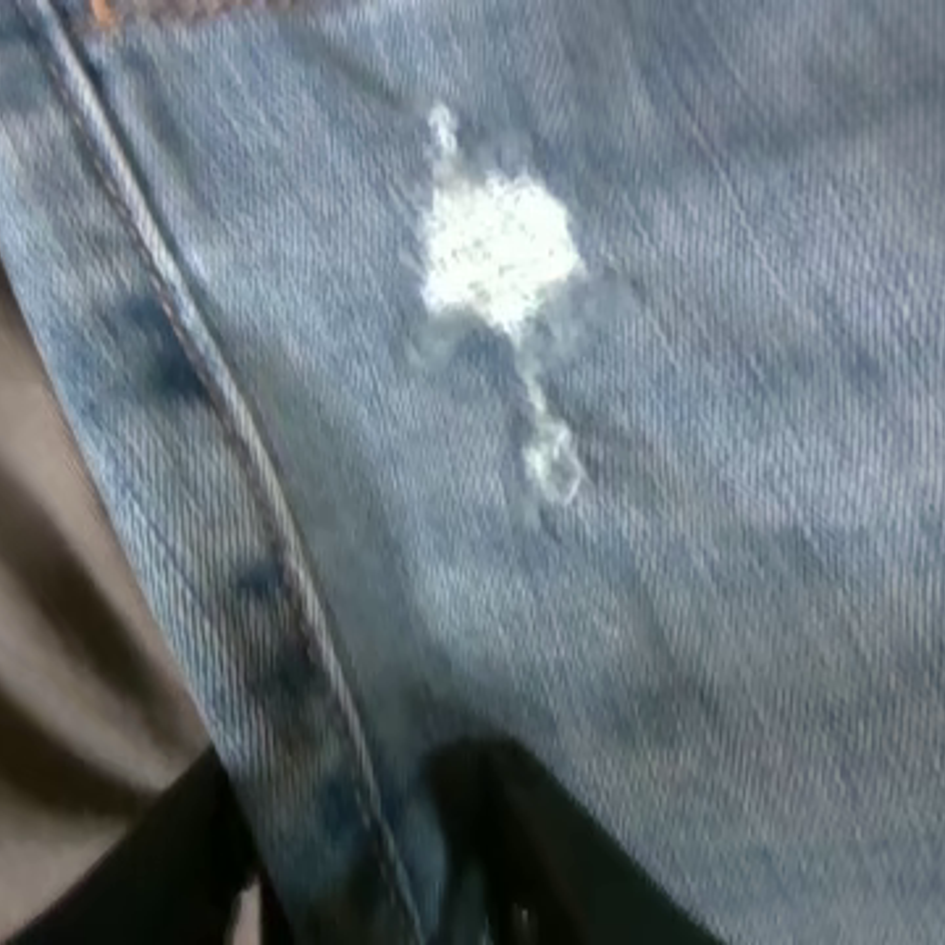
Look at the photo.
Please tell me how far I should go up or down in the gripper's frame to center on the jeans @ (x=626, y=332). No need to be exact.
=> up 0.05 m
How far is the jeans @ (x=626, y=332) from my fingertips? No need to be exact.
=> 0.06 m
